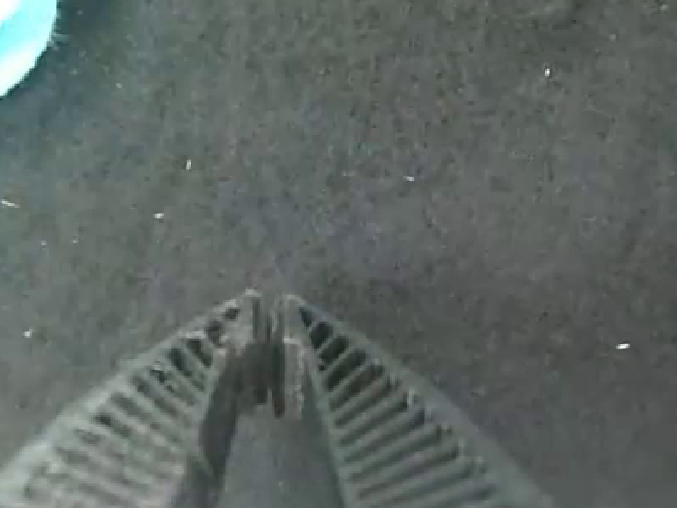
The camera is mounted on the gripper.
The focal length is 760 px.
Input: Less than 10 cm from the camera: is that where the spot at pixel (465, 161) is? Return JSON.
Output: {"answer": false}
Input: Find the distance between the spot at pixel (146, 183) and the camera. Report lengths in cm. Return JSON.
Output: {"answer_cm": 14.7}
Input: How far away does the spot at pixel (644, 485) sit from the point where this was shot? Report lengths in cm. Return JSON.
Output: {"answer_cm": 14.6}
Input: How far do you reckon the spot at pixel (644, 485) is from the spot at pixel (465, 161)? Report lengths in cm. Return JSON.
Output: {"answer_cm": 6.8}
